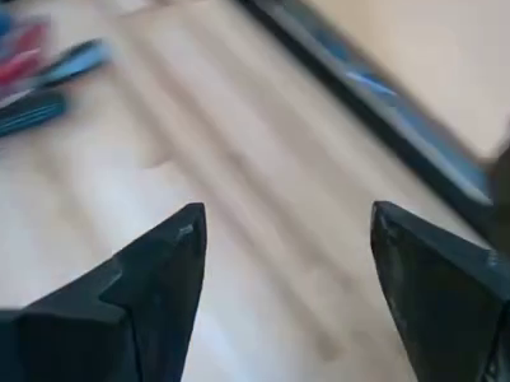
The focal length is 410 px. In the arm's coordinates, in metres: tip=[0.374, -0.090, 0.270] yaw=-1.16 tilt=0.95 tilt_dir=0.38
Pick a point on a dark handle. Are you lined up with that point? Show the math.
Dark handle: at (41, 107)
Going straight down, the gripper lands at: (249, 359)
Gap right in the picture ≈ -0.218 m
Gap up in the picture ≈ 0.224 m
Picture right, in the arm's axes = (cos(yaw), sin(yaw)) = (cos(-1.16), sin(-1.16)) = (0.399, -0.917)
Picture up, in the arm's axes = (-sin(yaw), cos(yaw)) = (0.917, 0.399)
Move = gap right · picture right + gap up · picture up = -0.218 · (0.399, -0.917) + 0.224 · (0.917, 0.399) = (0.118, 0.289) m
New position = tip + move = (0.374, -0.090) + (0.118, 0.289) = (0.492, 0.199) m
Length of the move = √(0.118² + 0.289²) = 0.312 m
Lined up (within 0.02 m)? 0.312 ≥ 0.02, so no
